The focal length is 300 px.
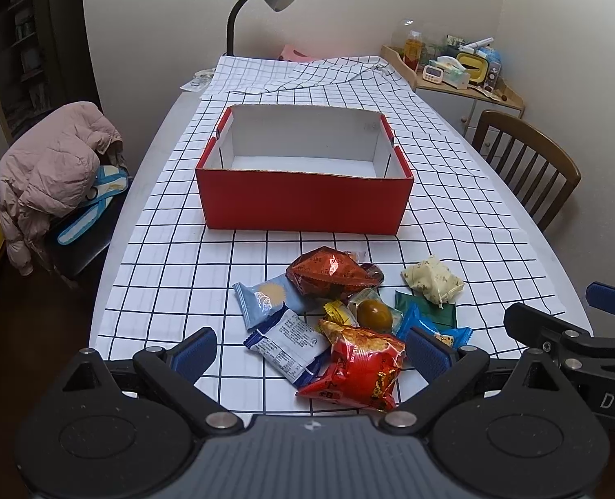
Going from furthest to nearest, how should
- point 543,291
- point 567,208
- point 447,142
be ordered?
point 567,208
point 447,142
point 543,291

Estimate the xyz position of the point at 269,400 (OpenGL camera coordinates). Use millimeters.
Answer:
(-40, -155, -286)

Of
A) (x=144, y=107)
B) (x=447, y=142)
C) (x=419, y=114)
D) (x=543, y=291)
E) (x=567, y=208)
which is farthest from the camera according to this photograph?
(x=144, y=107)

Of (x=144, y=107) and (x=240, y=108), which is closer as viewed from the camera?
(x=240, y=108)

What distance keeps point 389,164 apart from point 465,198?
19.5 cm

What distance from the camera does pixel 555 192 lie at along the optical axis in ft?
2.822

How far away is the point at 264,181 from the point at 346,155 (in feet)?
0.859

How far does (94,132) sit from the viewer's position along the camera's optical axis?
2.893 ft

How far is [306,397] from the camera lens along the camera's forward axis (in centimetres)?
28.9

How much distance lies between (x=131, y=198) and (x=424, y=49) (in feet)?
3.960

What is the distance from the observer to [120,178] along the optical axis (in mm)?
979

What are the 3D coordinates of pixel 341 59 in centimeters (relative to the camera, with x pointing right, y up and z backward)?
(12.8, 74.1, -101.8)

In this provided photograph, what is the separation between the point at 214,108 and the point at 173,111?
0.127 m

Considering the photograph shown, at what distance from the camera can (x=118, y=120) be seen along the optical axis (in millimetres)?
1128

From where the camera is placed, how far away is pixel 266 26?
987mm

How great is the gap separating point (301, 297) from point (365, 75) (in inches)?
36.11

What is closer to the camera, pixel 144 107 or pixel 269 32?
pixel 269 32

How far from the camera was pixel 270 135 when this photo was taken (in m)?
0.543

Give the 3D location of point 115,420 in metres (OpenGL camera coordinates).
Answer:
(-0.043, -0.038, -0.051)

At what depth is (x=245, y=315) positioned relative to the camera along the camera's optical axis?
343 mm

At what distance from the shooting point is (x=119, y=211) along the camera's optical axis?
2.933 feet

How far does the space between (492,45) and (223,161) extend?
148.8 cm

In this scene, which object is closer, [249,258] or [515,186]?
[249,258]
